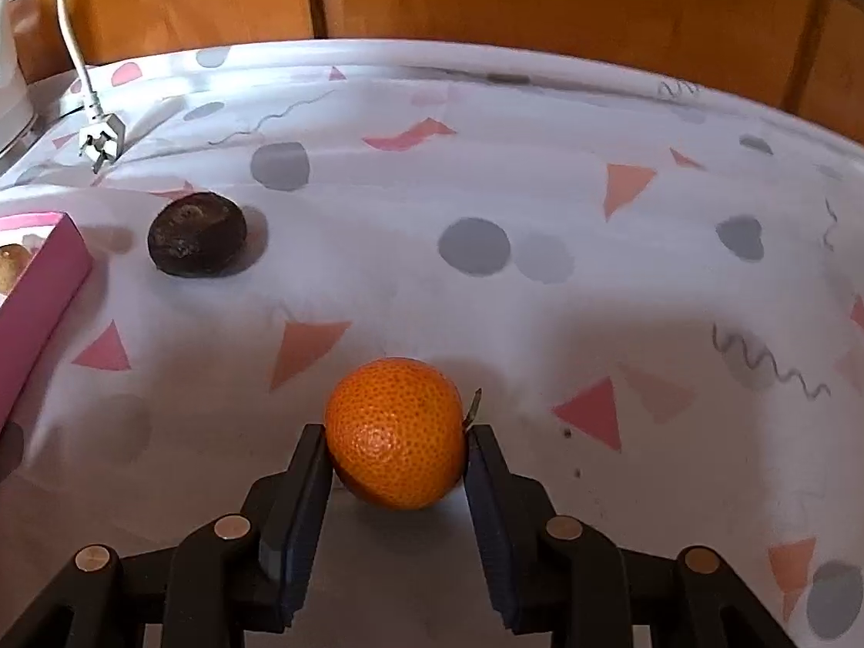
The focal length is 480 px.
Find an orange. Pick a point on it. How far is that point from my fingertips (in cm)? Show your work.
Where the fingertips would meet: at (400, 441), depth ≈ 12.9 cm
Orange: at (395, 432), depth ≈ 10.3 cm
Ahead = object depth − fingertip depth = 10.3 − 12.9 = -2.6 cm
Right of the fingertips ≈ -0.1 cm
Down from the fingertips ≈ -0.9 cm
Distance = √(ahead² + right² + down²) = √((-2.6)² + (-0.1)² + (-0.9)²) = 2.8 cm
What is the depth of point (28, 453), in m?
0.128
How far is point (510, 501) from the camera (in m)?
0.087
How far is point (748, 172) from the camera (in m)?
0.232
